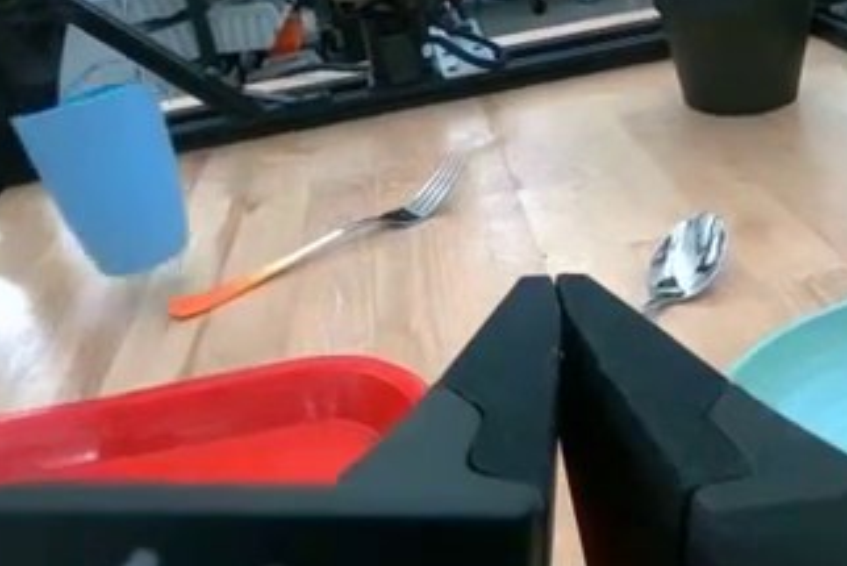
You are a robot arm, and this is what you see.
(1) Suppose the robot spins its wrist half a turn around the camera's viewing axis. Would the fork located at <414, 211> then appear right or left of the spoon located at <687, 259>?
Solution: right
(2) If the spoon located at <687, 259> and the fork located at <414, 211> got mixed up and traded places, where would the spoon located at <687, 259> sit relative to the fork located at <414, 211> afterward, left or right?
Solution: left
